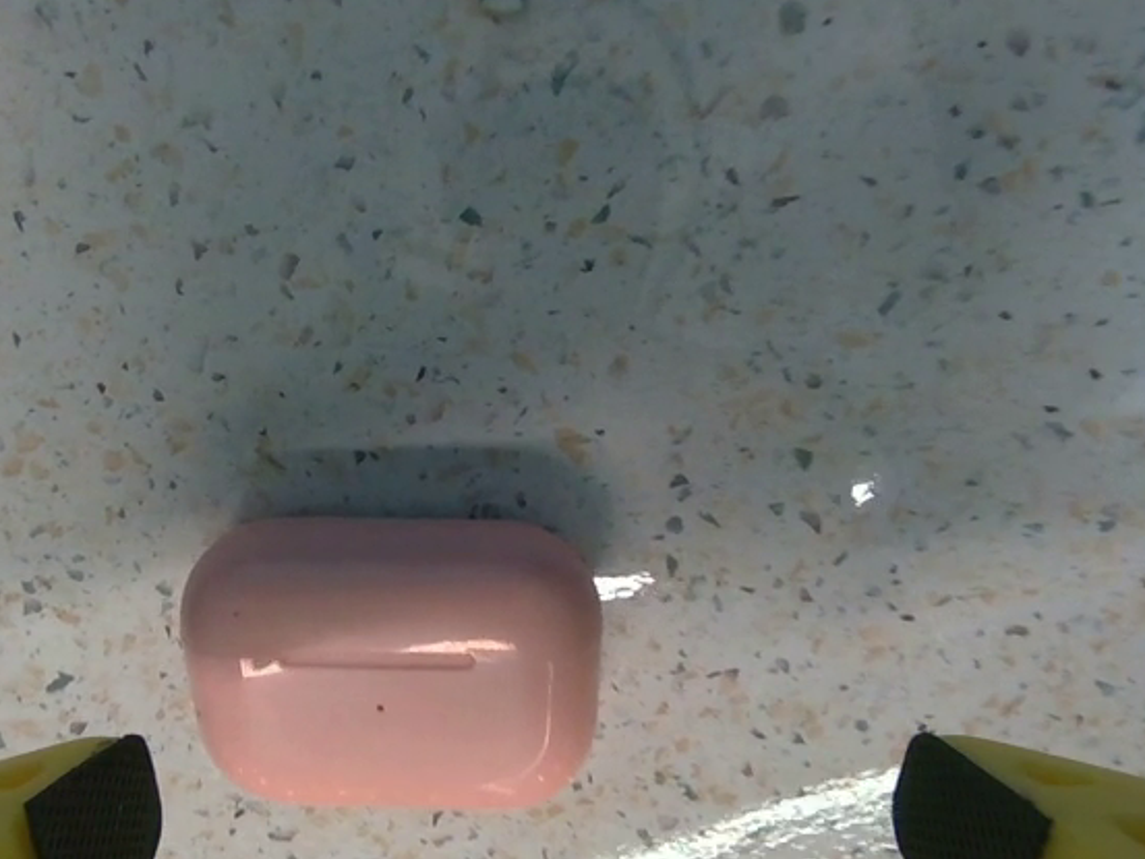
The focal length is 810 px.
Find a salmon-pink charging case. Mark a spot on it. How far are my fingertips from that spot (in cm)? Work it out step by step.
Where the fingertips would meet: at (524, 779), depth ~ 9.3 cm
Salmon-pink charging case: at (406, 665), depth ~ 10.7 cm
Forward = object depth - fingertip depth = 10.7 - 9.3 = 1.4 cm
Right of the fingertips ~ -1.5 cm
Down from the fingertips ~ -1.0 cm
Total distance = sqrt(forward**2 + right**2 + down**2) = sqrt(1.4**2 + (-1.5)**2 + (-1.0)**2) = 2.3 cm
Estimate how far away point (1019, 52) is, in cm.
9.9
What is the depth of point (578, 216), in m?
0.108
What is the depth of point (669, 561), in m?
0.123
